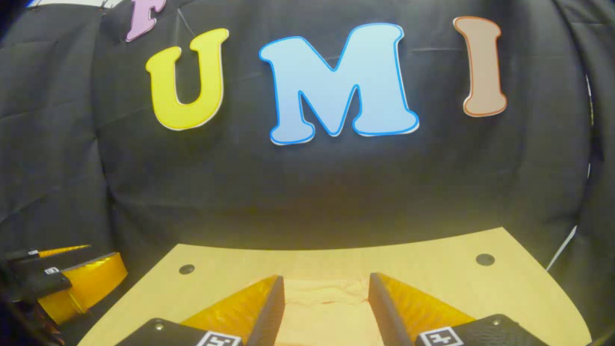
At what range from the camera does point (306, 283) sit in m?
0.548

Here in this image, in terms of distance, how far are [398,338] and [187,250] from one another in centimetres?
85.9

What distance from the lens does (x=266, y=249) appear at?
0.738 m

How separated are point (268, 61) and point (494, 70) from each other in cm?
60.4

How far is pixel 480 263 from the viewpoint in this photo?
0.471 metres

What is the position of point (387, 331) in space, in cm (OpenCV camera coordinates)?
(3.8, 9.0, 9.0)

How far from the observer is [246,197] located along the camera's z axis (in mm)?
681

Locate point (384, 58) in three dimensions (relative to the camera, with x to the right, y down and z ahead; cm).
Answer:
(17.9, -31.1, 49.6)

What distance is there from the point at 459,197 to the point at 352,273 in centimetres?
38.3

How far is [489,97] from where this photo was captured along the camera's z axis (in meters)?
0.464

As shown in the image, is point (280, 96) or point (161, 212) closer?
point (280, 96)

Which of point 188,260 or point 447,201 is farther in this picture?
point 188,260

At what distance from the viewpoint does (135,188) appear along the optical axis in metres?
0.757

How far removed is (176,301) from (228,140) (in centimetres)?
52.4

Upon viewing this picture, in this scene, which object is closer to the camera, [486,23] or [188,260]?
[486,23]

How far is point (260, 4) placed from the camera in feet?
1.729

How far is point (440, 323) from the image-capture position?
2.90 inches

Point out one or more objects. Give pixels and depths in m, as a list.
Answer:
- shirt [327,321]: 0.407 m
